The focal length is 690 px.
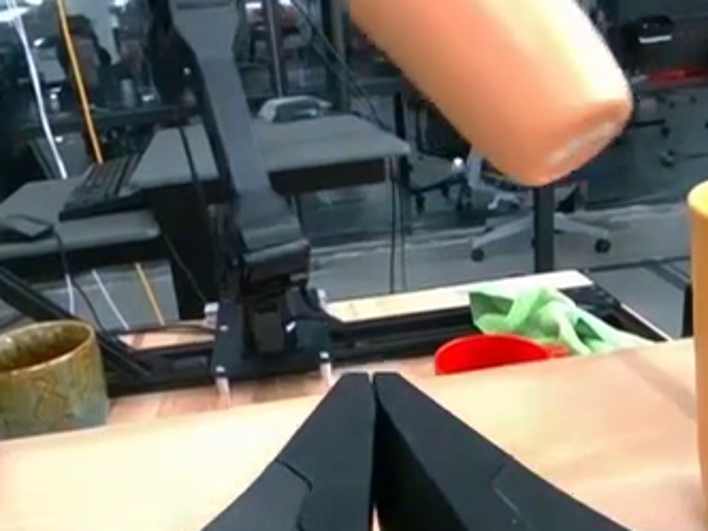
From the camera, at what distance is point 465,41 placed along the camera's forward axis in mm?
313

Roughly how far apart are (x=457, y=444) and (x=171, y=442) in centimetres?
29.3

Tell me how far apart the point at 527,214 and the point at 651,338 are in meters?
2.990

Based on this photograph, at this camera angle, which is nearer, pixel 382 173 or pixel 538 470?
pixel 538 470

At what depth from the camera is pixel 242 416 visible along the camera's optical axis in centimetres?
36.4

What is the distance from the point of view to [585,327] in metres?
0.665

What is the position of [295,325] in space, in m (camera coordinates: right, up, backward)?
(-0.065, -0.065, -0.755)

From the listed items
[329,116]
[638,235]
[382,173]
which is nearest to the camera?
[382,173]

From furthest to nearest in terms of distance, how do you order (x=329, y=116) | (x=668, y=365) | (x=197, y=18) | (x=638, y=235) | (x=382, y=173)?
(x=638, y=235)
(x=329, y=116)
(x=382, y=173)
(x=197, y=18)
(x=668, y=365)

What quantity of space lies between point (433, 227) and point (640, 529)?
3583mm

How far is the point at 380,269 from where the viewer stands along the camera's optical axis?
3.495m

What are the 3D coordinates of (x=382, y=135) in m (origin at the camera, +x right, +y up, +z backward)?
(0.051, 0.240, -1.289)

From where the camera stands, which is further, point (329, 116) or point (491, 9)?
point (329, 116)

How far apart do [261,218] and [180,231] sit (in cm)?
50.3

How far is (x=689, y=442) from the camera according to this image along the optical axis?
31.0 centimetres

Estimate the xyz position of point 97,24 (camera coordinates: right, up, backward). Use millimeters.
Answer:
(-1350, 1263, -3552)

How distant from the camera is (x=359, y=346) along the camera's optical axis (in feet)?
2.497

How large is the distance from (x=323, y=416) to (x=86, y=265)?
111.4cm

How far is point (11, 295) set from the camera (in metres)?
0.676

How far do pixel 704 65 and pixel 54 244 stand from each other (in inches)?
80.98

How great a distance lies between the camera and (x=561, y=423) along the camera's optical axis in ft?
1.093

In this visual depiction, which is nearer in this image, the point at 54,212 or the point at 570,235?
the point at 54,212

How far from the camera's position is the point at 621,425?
327 mm
